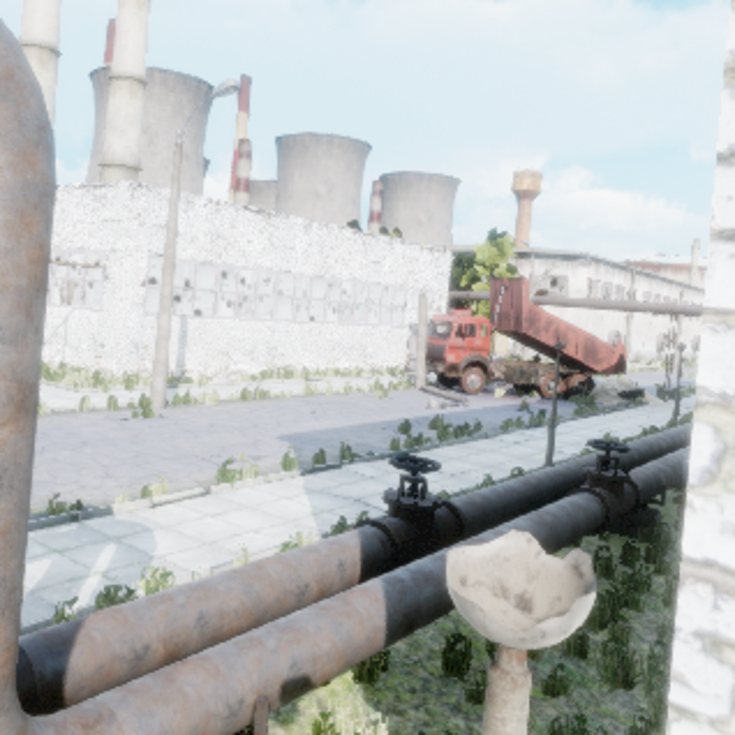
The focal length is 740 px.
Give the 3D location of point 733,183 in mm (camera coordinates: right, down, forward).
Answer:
(1159, -600, 2458)

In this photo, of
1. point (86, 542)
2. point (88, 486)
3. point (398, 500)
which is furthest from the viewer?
point (88, 486)

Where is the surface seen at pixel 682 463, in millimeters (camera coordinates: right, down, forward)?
(6251, 1847, 15865)

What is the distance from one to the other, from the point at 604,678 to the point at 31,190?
25.9 feet

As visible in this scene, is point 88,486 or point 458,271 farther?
point 458,271

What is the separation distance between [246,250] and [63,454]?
745 inches

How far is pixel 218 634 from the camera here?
653 centimetres

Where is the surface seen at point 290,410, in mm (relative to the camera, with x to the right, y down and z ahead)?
(-2834, 1410, 25944)

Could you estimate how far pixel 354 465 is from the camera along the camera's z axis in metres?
17.9

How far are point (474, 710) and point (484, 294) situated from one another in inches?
1681

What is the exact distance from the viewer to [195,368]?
105 ft

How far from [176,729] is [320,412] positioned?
69.1 feet

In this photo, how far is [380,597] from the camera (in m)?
6.95

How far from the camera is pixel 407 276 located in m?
45.4

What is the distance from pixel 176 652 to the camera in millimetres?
6146

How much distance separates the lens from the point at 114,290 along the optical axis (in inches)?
1114

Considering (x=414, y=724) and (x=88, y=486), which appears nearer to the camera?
(x=414, y=724)

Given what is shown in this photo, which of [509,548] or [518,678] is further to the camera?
[509,548]

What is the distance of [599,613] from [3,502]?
837cm

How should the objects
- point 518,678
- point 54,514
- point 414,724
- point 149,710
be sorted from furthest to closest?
point 54,514, point 414,724, point 149,710, point 518,678

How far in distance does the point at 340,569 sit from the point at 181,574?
3245 millimetres

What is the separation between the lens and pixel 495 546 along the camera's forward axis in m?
1.87

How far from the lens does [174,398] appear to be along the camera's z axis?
2462cm
